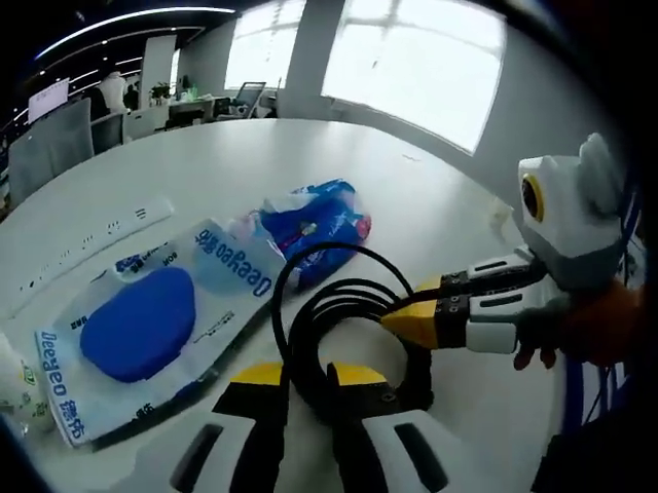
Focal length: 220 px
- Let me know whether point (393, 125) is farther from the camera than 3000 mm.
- No.
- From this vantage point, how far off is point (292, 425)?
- Relative to the camera, point (292, 425) sits at a depth of 107 mm.
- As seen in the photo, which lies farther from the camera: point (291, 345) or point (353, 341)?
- Comparing point (291, 345) with point (353, 341), the object at greater depth is point (353, 341).
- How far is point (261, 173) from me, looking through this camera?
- The picture puts point (261, 173) at a depth of 322 mm.
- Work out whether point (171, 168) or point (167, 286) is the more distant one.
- Between point (171, 168) and point (167, 286), the more distant from the lens is point (171, 168).
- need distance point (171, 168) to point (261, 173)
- The straight-line distance between point (171, 168) and point (261, 173) is 188 mm.
